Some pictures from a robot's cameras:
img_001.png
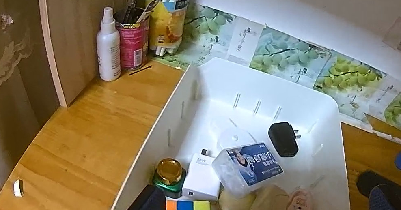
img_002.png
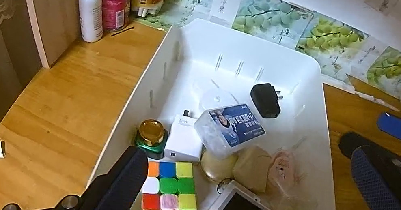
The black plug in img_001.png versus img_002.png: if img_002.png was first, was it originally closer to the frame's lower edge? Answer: no
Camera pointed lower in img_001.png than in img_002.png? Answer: no
